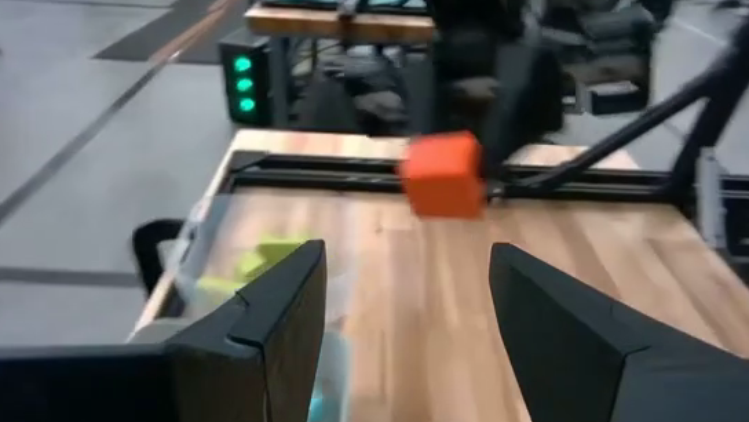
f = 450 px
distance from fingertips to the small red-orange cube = 11.1 cm.
